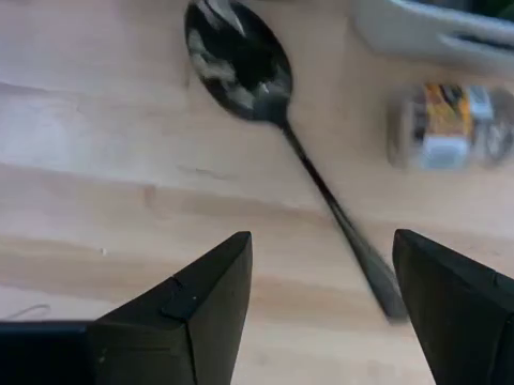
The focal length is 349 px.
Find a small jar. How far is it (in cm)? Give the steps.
Location: (454, 123)
Endpoints: (456, 85), (456, 168)
Apparent size = 168 − 85 = 83 px
True size ≈ 3.8 cm
Distance = focal length × true size ÷ apparent size = 349 × 3.8 ÷ 83 = 16.0 cm
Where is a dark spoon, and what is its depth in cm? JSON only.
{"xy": [240, 65], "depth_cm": 16.9}
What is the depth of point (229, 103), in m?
0.181
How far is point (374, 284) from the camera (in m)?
0.204
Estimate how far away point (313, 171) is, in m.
0.195
